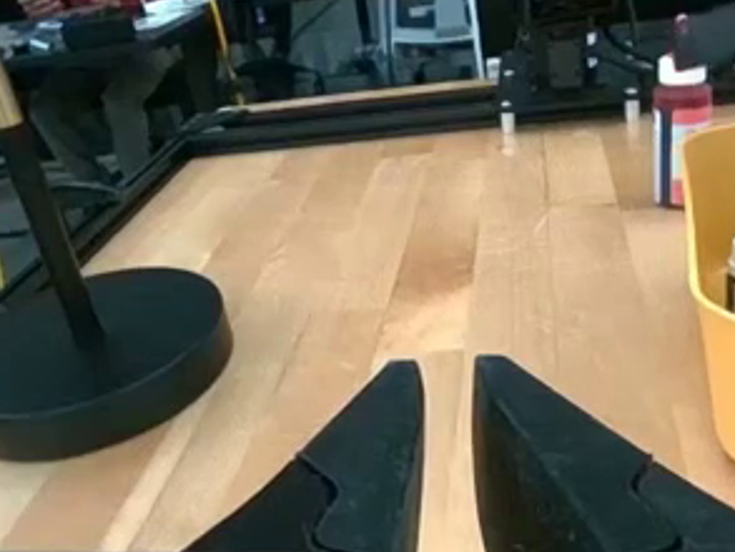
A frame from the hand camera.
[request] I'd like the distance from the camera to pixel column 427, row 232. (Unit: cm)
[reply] Somewhere near 55.9 cm.
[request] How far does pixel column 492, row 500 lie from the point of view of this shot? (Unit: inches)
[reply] 3.6 in.
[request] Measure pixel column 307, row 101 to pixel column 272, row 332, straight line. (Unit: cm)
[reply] Around 44.7 cm.
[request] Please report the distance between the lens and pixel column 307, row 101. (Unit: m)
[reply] Approximately 0.860 m.
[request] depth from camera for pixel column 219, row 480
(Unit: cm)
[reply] Its depth is about 36.0 cm.
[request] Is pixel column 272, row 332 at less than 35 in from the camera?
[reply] yes
